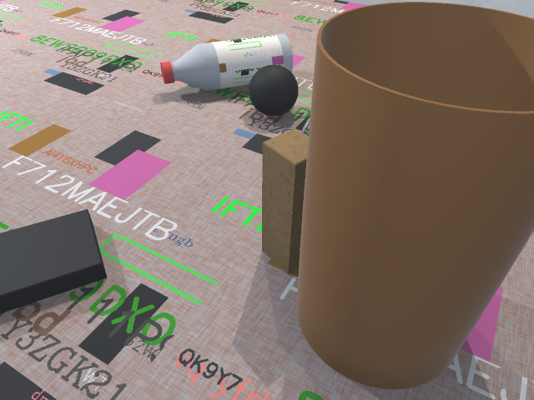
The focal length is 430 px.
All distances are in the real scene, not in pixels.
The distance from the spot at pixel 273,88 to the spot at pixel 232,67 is 10.1 cm.
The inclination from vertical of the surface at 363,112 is 0°.
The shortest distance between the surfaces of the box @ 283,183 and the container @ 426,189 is 0.6 cm.
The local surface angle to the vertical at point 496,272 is 1°.
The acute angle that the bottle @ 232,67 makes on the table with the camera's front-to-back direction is 69°.
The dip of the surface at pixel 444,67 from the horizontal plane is 90°.
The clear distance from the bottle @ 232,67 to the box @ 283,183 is 29.7 cm.
